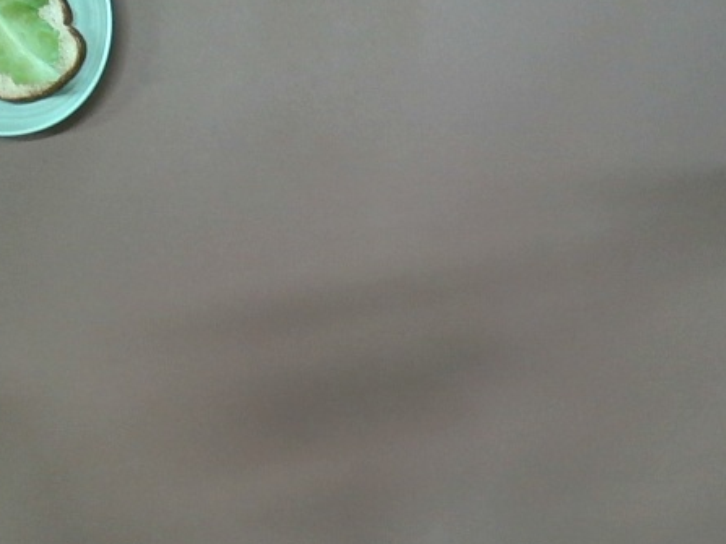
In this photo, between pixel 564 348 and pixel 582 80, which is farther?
pixel 564 348

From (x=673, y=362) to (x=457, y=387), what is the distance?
22.1cm

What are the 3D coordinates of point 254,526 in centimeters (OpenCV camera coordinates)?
(-11.6, 27.2, 65.2)

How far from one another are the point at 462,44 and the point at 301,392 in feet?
1.163

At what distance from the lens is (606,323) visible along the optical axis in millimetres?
616

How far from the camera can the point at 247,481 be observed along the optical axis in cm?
64.1

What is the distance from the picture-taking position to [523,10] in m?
0.556

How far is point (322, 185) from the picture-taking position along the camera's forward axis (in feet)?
1.911

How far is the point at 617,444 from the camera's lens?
64.3 centimetres

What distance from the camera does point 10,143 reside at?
56.8 cm

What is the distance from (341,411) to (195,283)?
0.191m

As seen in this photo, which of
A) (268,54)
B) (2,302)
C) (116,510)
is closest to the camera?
(268,54)

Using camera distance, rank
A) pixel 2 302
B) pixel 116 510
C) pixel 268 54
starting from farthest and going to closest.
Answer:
pixel 116 510 > pixel 2 302 > pixel 268 54

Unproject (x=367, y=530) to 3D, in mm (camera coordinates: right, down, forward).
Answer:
(5, 278, 657)

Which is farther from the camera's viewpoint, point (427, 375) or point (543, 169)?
point (427, 375)

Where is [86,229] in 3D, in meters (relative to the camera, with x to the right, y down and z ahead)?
(-0.254, -0.038, 0.585)

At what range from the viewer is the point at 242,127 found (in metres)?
0.570

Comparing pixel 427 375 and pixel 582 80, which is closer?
pixel 582 80

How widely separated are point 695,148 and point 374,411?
1.287ft

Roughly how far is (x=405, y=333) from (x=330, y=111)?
218 mm

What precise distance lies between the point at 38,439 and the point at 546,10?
63.0cm

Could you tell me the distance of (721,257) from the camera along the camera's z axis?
23.81 inches

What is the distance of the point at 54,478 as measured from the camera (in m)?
0.635
